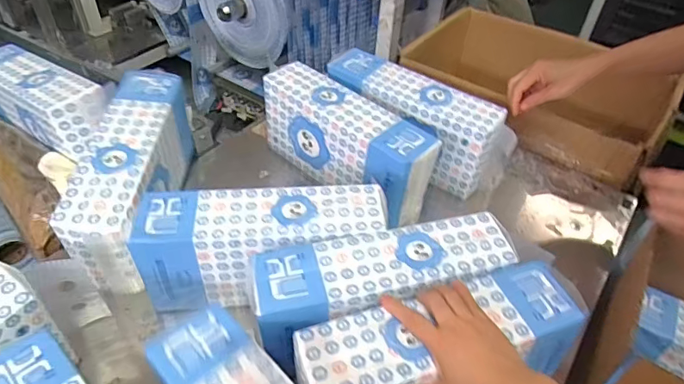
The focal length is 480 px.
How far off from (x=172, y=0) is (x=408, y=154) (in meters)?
1.732

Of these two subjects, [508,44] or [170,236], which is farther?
[508,44]

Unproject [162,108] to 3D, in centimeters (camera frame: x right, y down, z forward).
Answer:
(-27.6, -12.8, 73.9)

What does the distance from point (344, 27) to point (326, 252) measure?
118.2 cm

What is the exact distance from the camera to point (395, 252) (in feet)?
1.930

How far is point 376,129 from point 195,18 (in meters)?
1.551

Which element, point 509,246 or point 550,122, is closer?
point 509,246

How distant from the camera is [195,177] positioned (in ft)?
3.202

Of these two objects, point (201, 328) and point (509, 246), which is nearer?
point (201, 328)

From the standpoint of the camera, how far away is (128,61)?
7.361 feet

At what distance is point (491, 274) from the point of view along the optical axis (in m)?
0.574

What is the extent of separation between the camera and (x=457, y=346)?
0.469 meters

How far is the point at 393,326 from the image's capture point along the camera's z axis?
1.689ft

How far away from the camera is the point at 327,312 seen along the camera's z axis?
0.542 meters

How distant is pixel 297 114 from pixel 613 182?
60.3 cm

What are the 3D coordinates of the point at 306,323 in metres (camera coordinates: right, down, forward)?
(-0.040, 0.148, 0.541)

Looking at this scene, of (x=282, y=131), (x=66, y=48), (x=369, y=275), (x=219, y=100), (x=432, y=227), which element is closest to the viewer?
(x=369, y=275)

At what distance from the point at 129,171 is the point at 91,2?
7.104ft

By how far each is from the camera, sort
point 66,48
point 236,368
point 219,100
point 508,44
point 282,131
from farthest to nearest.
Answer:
point 66,48
point 219,100
point 508,44
point 282,131
point 236,368

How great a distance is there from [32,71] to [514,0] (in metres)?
1.447

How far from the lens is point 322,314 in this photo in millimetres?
541

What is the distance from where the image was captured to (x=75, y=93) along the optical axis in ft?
2.431

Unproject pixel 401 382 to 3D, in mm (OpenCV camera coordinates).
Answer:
(60, 190, 478)
